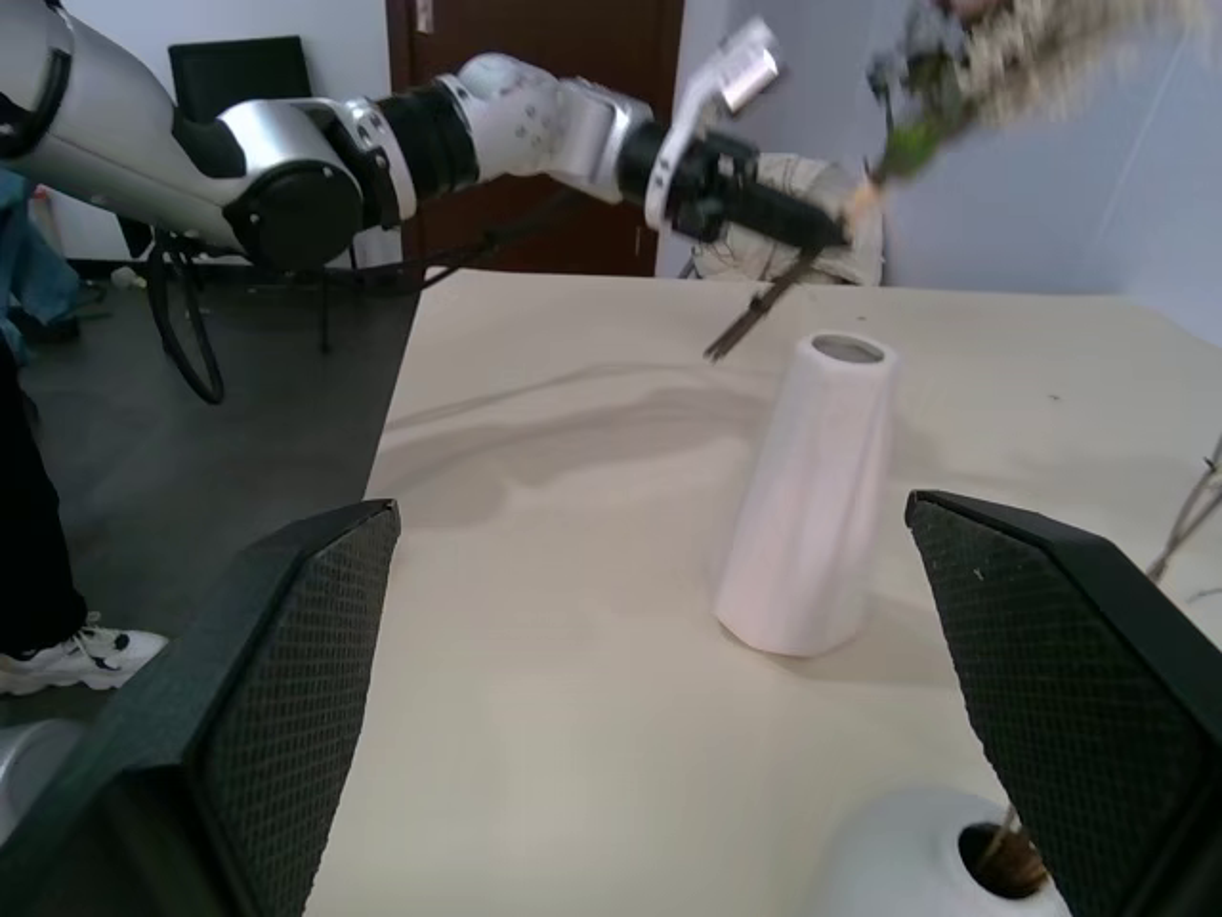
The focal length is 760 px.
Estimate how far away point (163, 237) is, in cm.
35.3
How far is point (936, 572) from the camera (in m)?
0.10
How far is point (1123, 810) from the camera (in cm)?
6.3
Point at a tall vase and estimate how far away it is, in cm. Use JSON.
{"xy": [812, 488], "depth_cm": 31.7}
